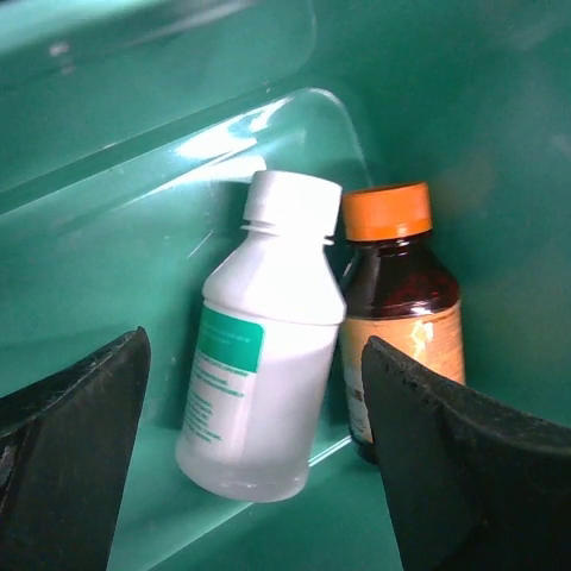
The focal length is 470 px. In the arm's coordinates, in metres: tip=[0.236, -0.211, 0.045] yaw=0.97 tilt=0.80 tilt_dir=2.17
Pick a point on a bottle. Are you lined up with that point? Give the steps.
Bottle: pixel (273, 300)
Spot straight below the gripper: (252, 347)
Error right in the image ≈ 0.001 m
Error up in the image ≈ 0.018 m
Image right, in the arm's axes = (cos(yaw), sin(yaw)) = (cos(0.97), sin(0.97)) = (0.565, 0.825)
Image up, in the arm's axes = (-sin(yaw), cos(yaw)) = (-0.825, 0.565)
Move = error right · image right + error up · image up = 0.001 · (0.565, 0.825) + 0.018 · (-0.825, 0.565) = (-0.014, 0.011) m
New position = tip + move = (0.236, -0.211) + (-0.014, 0.011) = (0.222, -0.200) m
Distance to move = √((-0.014)² + 0.011²) = 0.018 m
Lined up (within 0.02 m)? 0.018 < 0.02, so yes
